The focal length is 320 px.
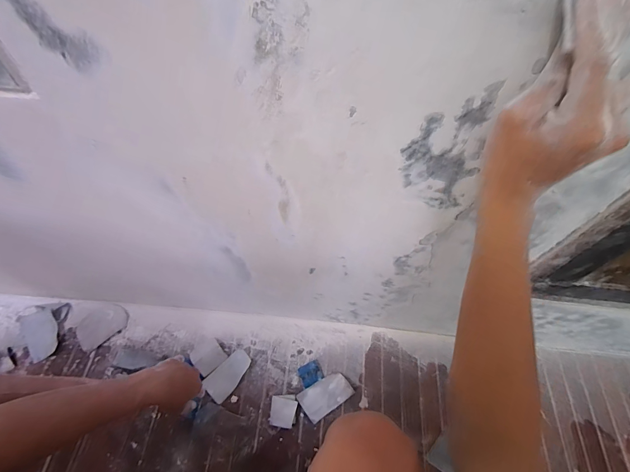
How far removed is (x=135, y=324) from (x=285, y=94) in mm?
643

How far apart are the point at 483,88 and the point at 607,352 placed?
78.1 centimetres

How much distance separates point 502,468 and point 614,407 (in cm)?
67.9

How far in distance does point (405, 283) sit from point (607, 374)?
569mm

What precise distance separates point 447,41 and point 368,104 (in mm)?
69

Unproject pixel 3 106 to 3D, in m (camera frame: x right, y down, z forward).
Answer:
(-0.277, -0.115, 0.287)

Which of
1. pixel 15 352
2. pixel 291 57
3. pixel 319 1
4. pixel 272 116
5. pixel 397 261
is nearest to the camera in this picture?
pixel 319 1

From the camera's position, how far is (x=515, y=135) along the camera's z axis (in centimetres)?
22.6

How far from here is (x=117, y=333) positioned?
2.220 feet

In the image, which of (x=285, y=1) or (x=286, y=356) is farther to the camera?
(x=286, y=356)

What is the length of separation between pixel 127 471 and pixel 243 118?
645mm

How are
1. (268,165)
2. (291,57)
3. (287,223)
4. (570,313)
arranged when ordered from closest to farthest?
(291,57)
(268,165)
(287,223)
(570,313)

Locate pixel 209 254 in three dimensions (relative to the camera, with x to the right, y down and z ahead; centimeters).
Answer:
(-16.7, 2.9, 50.9)

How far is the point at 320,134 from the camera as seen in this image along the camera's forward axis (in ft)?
0.967

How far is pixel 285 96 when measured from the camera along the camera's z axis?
10.51 inches

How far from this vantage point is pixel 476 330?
279 mm

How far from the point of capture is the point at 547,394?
27.01 inches

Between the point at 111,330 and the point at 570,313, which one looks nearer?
the point at 570,313

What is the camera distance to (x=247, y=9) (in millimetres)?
215

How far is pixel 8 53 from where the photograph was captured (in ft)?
0.819

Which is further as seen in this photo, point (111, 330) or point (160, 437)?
point (111, 330)

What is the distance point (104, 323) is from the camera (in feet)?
2.215

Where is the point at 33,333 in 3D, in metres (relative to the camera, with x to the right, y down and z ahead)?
(-0.570, 0.198, 0.655)
